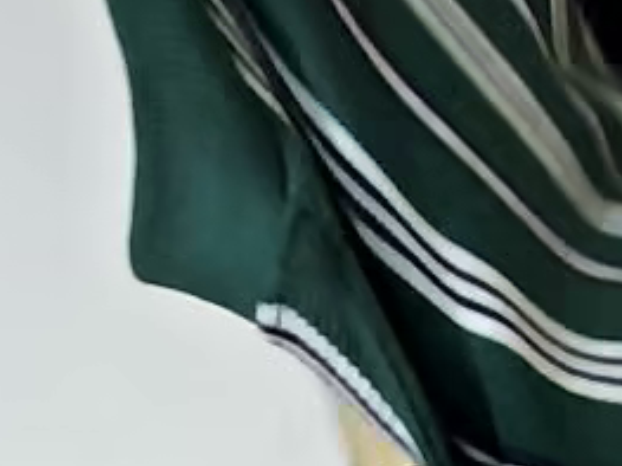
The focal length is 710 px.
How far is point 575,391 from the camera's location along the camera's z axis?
0.097 meters

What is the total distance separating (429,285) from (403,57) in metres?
0.041

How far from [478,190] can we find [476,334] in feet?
0.084

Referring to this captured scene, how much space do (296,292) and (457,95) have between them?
45mm

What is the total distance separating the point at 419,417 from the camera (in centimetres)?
9.1

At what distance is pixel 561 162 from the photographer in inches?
5.03

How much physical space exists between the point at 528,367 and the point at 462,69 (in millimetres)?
56

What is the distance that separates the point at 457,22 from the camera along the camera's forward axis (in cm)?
13.5

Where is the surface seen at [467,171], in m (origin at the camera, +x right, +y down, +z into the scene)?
(0.025, -0.010, 0.116)

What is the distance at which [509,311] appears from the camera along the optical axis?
102 mm

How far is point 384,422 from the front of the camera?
95mm

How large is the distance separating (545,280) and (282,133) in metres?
0.046

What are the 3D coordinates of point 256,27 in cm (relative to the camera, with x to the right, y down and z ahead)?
(-0.7, -3.0, 12.3)

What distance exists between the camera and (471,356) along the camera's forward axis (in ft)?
0.321

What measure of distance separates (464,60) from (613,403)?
0.065 metres

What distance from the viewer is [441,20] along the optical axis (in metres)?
0.134

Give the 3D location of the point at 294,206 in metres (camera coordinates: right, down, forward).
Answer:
(-0.002, -0.003, 0.112)

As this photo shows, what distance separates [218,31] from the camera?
0.123m
